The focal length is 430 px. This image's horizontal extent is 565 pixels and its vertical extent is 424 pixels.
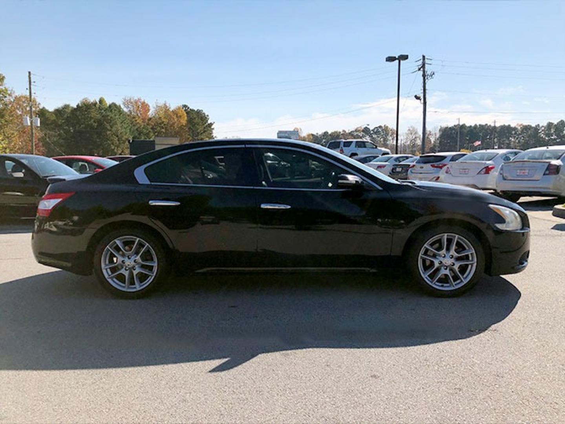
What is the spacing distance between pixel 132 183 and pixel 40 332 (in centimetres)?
160

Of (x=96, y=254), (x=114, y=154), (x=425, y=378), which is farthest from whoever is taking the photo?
(x=114, y=154)

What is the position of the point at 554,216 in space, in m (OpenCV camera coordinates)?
(6.30, 0.11, 9.93)

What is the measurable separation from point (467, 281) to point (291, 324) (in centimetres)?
190

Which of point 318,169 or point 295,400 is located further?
point 318,169

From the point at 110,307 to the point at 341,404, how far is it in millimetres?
2617

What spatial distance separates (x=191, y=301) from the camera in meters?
4.34

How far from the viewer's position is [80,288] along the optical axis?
15.7 feet

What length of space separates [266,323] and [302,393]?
1.14 metres

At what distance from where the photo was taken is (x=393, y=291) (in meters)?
4.56

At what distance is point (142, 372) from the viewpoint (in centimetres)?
297

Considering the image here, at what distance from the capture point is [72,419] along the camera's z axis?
8.05 ft

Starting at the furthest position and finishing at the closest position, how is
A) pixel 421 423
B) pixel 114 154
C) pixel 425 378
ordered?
pixel 114 154, pixel 425 378, pixel 421 423

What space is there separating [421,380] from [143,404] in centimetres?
178

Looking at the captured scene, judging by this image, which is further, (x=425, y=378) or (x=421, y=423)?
(x=425, y=378)

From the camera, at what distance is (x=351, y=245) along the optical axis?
427 centimetres

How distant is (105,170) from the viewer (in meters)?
4.48

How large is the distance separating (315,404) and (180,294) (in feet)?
7.79

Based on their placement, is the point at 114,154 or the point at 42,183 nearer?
the point at 42,183

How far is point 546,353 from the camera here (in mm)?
3182

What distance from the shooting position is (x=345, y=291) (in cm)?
462

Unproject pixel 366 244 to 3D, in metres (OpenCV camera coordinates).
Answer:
(0.83, 0.33, 4.27)

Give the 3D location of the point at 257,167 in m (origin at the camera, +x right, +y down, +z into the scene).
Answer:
(-0.26, -0.46, 4.41)
